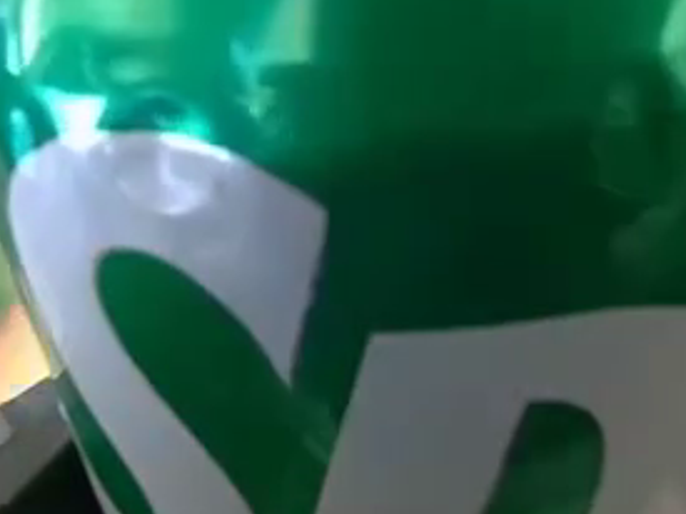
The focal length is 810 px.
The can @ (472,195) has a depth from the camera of 47 mm.
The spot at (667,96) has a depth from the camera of 47 mm.
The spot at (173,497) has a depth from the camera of 63 mm.
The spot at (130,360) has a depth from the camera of 57 mm.
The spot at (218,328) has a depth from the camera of 54 mm.
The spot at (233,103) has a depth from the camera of 49 mm.
